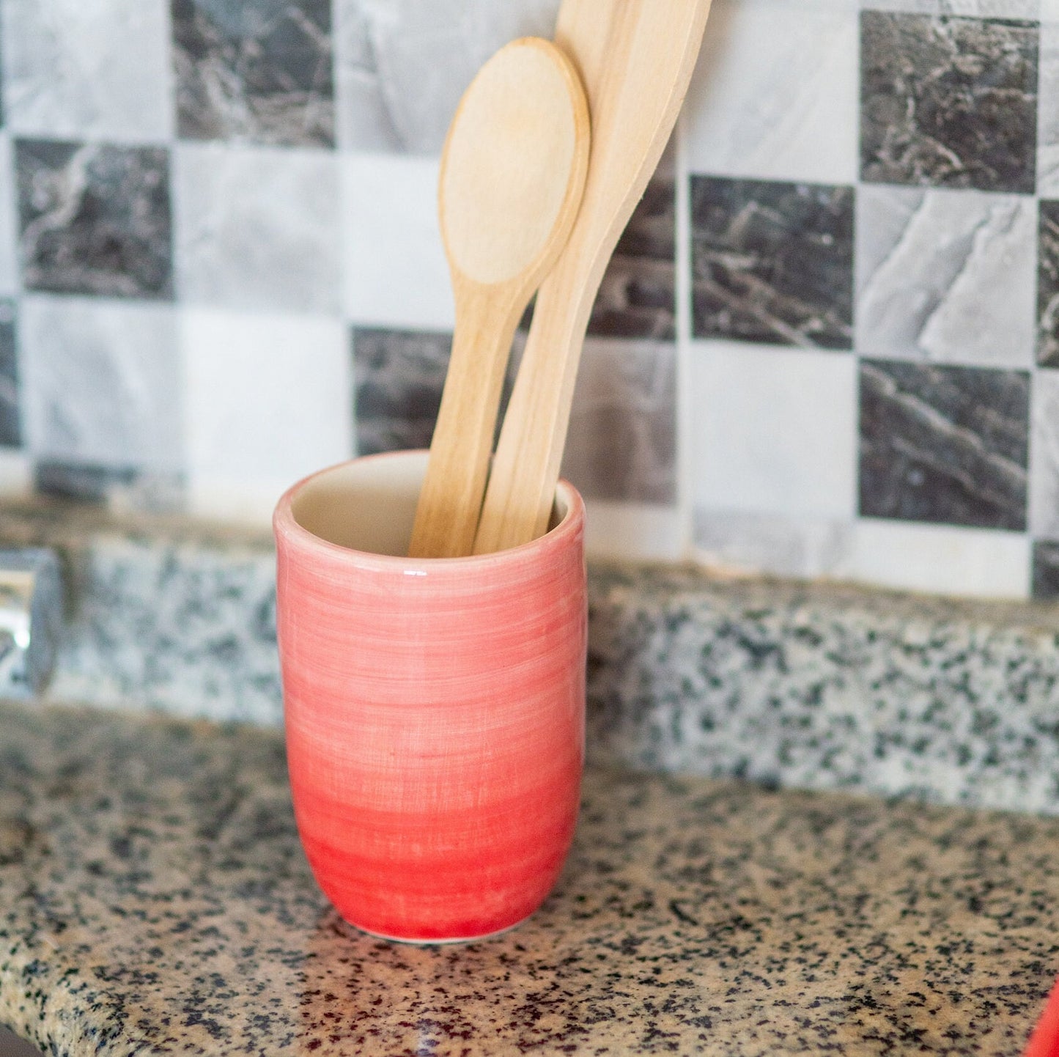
Give me the longest visible dimension of the pink ceramic cup. Measure in inches. Reply in plain English.
It's 5.3in long.
From this photo, how wide is the pink ceramic cup? Measure in inches. Reply in plain English.
Just about 3.3in.
